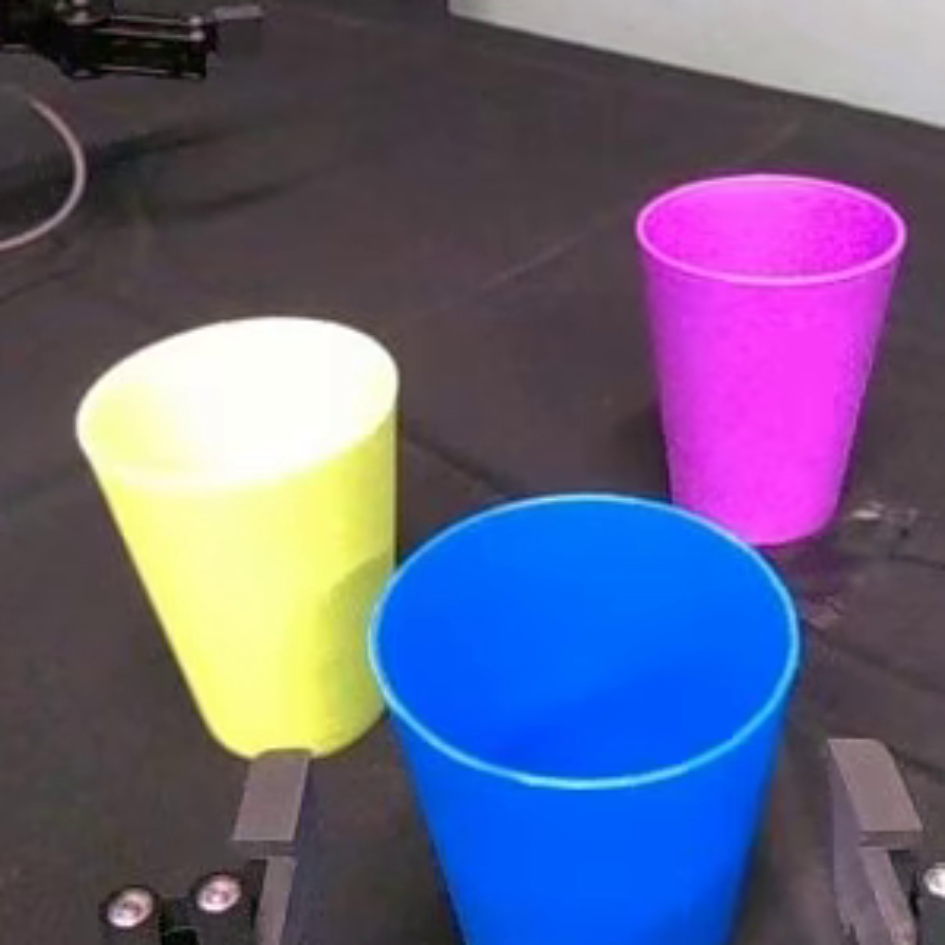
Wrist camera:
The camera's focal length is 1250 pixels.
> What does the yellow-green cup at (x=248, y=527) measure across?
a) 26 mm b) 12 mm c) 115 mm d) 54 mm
d
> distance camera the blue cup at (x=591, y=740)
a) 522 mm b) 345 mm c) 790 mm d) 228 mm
d
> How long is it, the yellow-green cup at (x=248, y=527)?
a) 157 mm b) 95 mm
b
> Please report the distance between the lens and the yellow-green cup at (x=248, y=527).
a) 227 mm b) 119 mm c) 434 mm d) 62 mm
a
